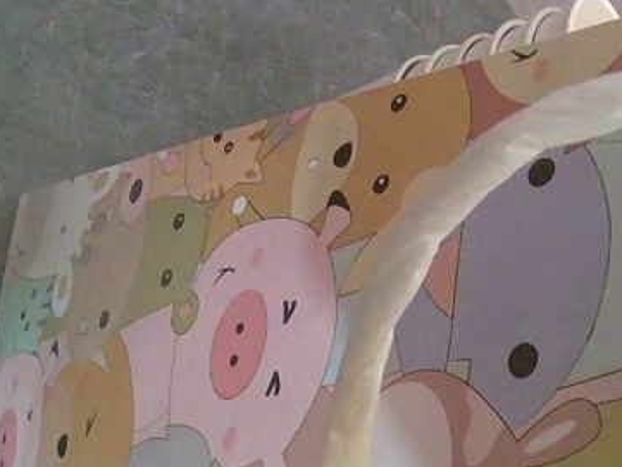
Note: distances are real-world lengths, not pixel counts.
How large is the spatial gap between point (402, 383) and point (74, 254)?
14.7cm

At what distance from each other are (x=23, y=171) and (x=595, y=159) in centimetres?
24.9

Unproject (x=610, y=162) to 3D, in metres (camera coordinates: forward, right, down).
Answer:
(0.113, 0.051, -0.012)

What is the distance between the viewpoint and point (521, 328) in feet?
0.379

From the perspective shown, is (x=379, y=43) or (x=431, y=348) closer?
(x=431, y=348)

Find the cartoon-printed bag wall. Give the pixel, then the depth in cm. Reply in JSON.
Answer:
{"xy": [230, 340], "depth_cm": 16.4}

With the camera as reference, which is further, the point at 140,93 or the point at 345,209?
the point at 140,93

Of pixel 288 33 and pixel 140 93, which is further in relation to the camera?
pixel 288 33

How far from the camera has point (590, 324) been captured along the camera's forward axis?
0.108 meters

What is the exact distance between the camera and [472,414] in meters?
0.117

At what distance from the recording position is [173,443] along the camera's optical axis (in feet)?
0.550

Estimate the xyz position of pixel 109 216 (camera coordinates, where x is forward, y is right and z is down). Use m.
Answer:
(0.225, -0.065, -0.005)

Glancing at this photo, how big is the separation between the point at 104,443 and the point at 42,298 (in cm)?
7.9

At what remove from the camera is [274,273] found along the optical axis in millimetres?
159

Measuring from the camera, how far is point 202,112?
37.4cm

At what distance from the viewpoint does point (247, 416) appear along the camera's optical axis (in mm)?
152

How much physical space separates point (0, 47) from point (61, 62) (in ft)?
0.088

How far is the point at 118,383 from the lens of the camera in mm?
193
